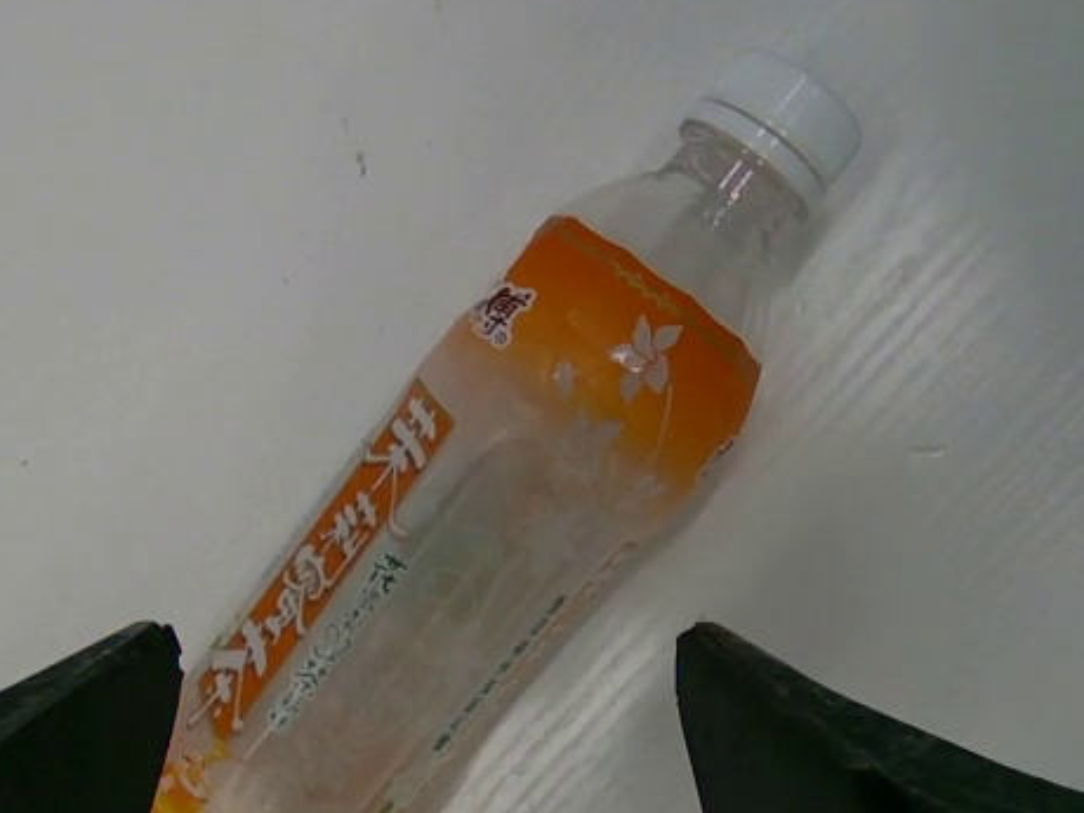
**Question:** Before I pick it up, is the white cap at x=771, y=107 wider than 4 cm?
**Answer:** No.

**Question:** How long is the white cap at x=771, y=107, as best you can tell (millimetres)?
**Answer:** 27 mm end to end.

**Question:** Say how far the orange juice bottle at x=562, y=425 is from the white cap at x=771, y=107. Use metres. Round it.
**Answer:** Approximately 0.07 m.

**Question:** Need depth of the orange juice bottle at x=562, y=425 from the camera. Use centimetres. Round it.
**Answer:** The depth is 16 cm.

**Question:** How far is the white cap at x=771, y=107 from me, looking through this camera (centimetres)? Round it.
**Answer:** Maybe 16 cm.

